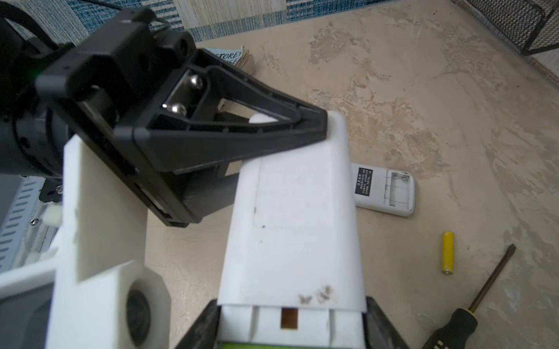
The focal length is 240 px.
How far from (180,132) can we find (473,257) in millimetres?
310

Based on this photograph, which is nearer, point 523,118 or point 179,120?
point 179,120

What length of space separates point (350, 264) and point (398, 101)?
370mm

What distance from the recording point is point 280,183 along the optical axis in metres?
0.106

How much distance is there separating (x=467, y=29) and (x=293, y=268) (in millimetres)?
603

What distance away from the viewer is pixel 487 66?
40.2 centimetres

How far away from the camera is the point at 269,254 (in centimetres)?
9.0

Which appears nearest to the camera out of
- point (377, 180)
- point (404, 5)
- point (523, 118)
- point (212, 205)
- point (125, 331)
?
point (125, 331)

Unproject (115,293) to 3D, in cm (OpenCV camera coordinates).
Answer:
(-5.0, 3.4, 7.5)

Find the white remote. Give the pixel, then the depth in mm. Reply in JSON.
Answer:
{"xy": [292, 227], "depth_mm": 95}

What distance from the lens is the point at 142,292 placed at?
0.288 feet

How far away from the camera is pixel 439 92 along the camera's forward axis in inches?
15.08

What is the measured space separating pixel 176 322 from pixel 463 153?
1.328 feet

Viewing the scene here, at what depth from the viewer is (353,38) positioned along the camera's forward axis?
0.491m

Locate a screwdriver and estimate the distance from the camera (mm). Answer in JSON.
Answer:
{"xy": [447, 342], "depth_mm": 199}

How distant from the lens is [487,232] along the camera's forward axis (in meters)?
0.263

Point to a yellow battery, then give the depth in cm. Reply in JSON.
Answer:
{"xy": [447, 252], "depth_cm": 25.0}

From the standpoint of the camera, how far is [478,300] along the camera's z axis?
227 mm

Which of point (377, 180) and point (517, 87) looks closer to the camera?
point (377, 180)

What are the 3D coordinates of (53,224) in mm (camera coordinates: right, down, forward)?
(-305, 63, 338)
